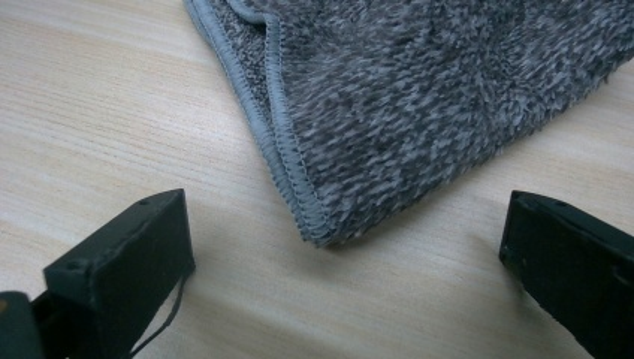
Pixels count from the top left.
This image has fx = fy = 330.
pixel 72,204 camera distance: 10.5 cm
pixel 292,169 camera distance: 8.5 cm
the grey cloth @ 417,105 camera distance: 8.8 cm
pixel 266,183 camera distance: 10.8 cm
